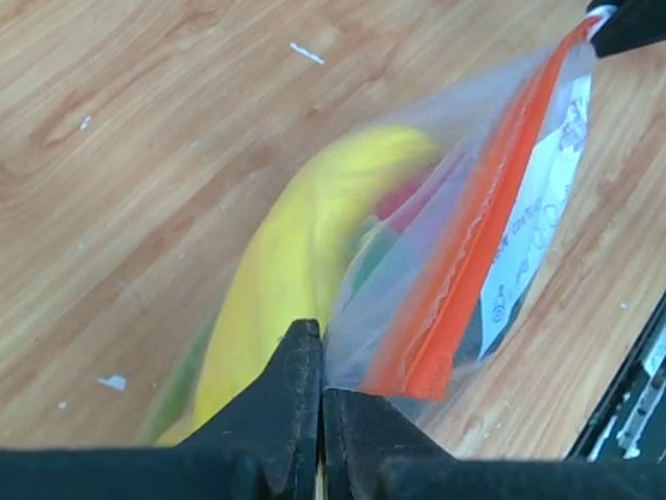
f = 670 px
[request] From the camera, how far is the spot at column 110, row 40? Reply in plain English.
[reply] Close to 43 cm.
[request] Could you work out the distance between the spot at column 605, row 174 and the spot at column 150, row 292? Reply in plain English.
[reply] It comes to 33 cm.
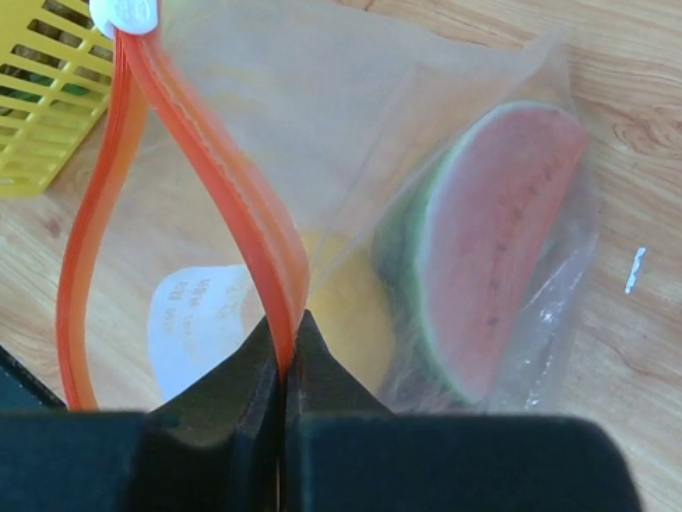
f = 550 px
[request] From the camera, how far is the spot at column 520, row 399? Reply in plain English.
[reply] Close to 31 cm.
[request] Could you work out the distance between the spot at column 605, row 293 and the spot at column 579, row 364? Reply in plain English.
[reply] It comes to 4 cm.
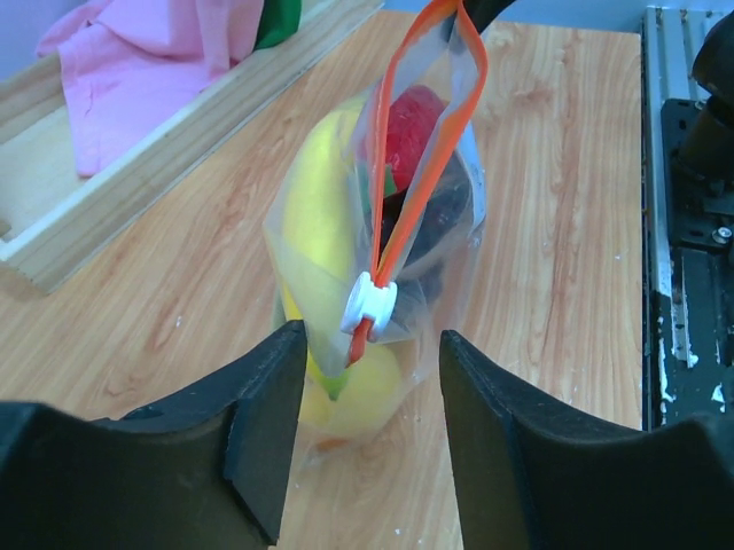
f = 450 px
[request] From the camera, how far is the spot at column 695, row 369? Reply in plain English.
[reply] Close to 32 cm.
[request] Could you work out the distance between the spot at column 615, row 325 and the spot at column 393, row 256? Reply in plain English.
[reply] It comes to 27 cm.
